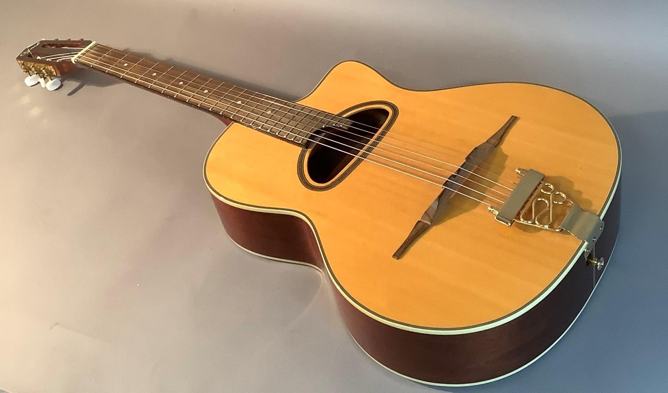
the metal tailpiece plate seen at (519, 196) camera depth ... 107.0 centimeters
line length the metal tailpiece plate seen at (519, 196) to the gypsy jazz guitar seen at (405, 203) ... 15.6 centimeters
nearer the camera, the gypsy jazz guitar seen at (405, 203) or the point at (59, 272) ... the gypsy jazz guitar seen at (405, 203)
